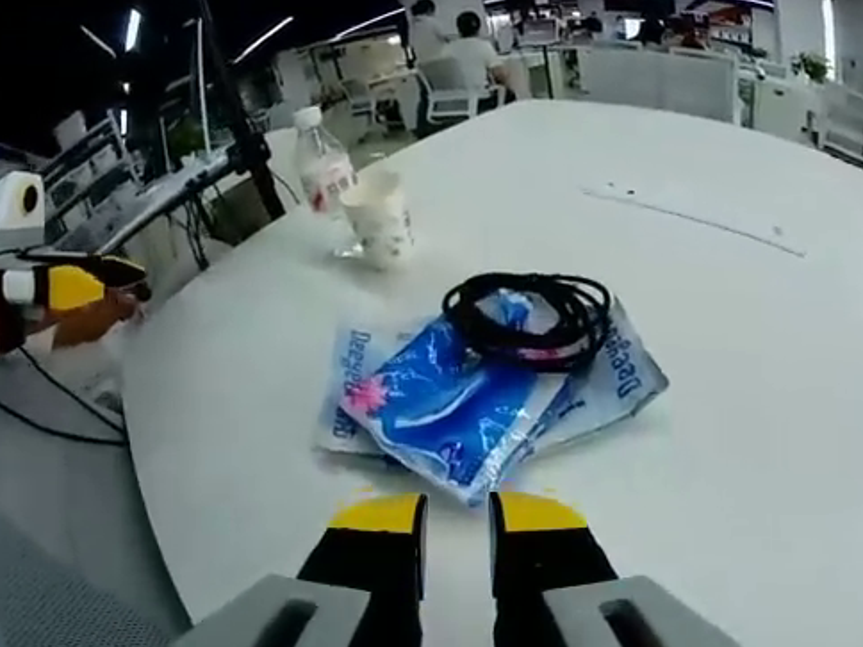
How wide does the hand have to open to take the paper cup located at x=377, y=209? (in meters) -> 0.053 meters
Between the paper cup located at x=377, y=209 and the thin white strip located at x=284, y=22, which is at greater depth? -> The thin white strip
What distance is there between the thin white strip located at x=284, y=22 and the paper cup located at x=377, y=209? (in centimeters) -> 562.5 centimeters
